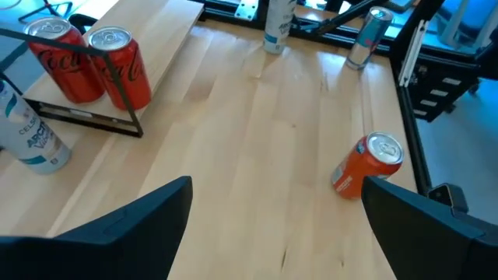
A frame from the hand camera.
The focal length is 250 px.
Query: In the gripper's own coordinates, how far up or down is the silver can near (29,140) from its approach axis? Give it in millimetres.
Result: 55 down
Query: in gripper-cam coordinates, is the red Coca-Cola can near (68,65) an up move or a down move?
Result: up
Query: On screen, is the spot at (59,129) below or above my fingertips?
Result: Above.
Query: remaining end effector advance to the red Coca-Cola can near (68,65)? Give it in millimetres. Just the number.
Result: 272
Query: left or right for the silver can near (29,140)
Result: left
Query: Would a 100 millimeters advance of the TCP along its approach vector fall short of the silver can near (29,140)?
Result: Yes.
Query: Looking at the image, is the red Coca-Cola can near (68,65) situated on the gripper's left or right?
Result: left
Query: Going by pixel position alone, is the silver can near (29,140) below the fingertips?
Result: No.
